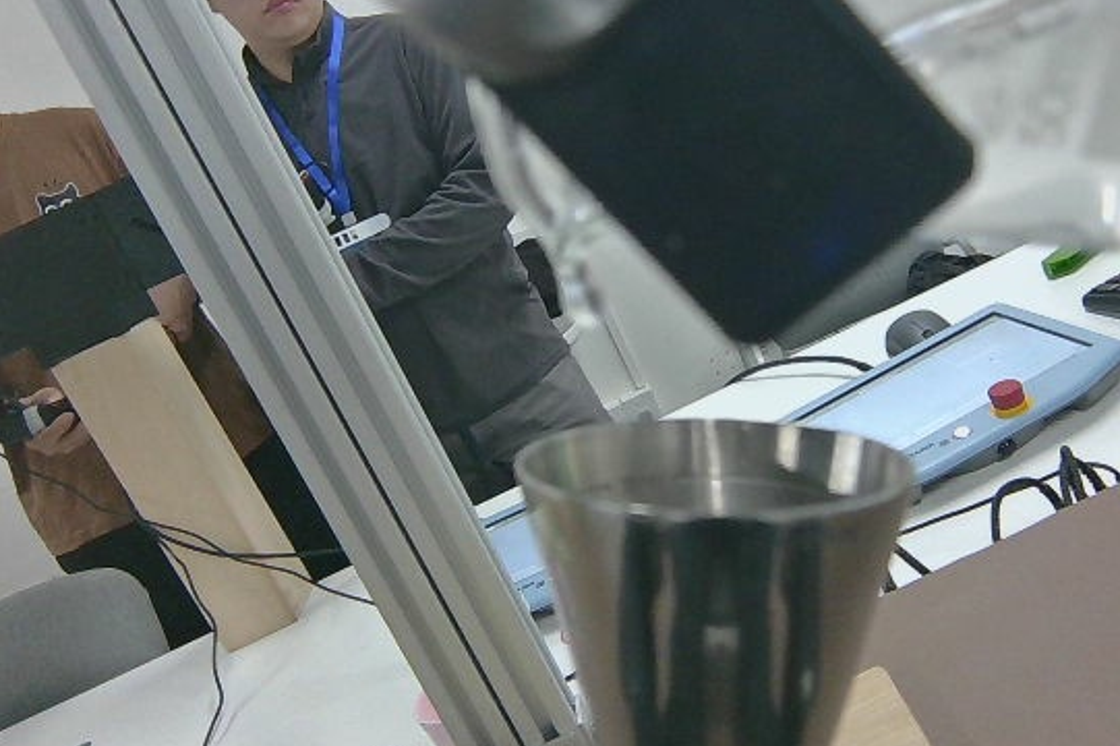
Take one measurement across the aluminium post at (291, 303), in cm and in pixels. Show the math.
Physical span ≈ 6.4 cm
Opposite edges: (228, 339), (347, 272)
Span in the image = √((347 - 228)² + (339 - 272)²) = 137 px
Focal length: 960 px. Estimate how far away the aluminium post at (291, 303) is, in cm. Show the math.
Depth = focal length · physical span / span in the image = 960 · 6.4 / 137 = 44.8 cm
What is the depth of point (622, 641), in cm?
26.6
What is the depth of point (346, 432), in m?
0.474
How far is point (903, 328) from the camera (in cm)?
110.8
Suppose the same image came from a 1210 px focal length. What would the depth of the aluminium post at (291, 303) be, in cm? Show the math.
Depth = focal length · physical span / span in the image = 1210 · 6.4 / 137 = 56.5 cm
